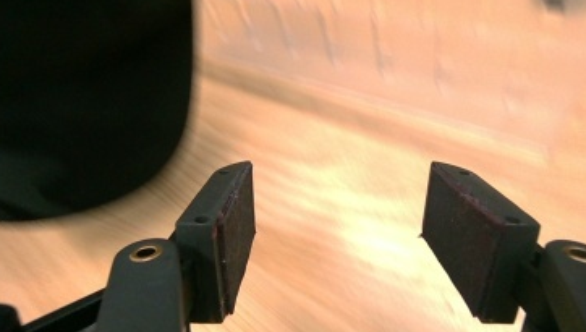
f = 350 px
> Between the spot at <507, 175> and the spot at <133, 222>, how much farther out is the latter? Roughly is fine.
Around 43 mm
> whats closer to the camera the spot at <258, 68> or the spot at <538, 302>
The spot at <538, 302>
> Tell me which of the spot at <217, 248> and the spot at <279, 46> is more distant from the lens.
The spot at <279, 46>
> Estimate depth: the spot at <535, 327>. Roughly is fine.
Around 65 mm
